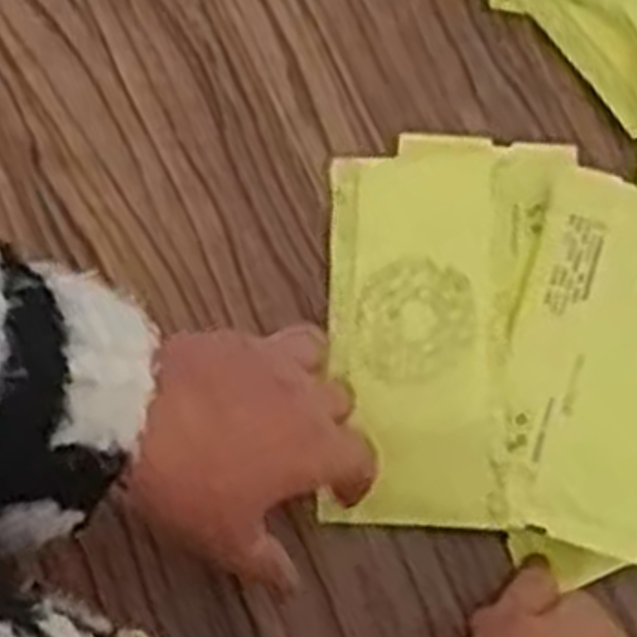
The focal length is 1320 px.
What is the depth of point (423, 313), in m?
0.609
